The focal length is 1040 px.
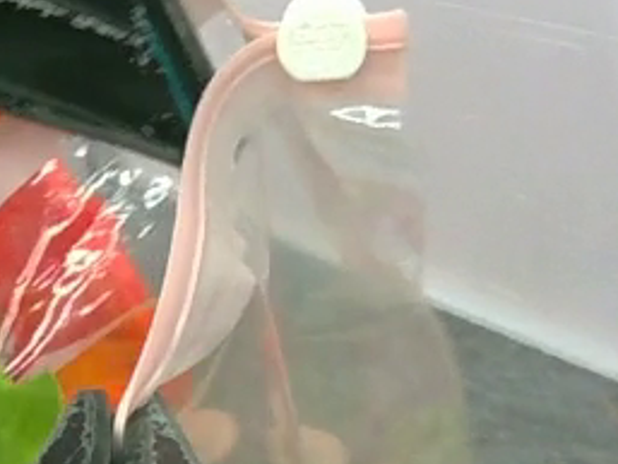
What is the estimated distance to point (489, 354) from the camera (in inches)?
32.23

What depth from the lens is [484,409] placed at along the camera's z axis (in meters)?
0.76

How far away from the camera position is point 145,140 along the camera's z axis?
0.749 feet

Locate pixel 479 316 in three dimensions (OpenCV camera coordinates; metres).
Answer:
(0.131, 0.068, 0.861)

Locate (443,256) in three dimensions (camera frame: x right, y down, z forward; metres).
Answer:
(0.106, 0.021, 0.887)

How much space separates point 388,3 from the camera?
0.83 metres

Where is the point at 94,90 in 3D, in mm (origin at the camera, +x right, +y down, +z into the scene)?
(-47, -31, 226)

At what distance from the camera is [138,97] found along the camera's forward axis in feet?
0.75

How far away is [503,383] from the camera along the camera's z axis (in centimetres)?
78.7

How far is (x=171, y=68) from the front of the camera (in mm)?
228

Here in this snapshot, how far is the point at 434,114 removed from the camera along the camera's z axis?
2.773 feet

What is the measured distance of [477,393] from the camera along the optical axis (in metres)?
0.78
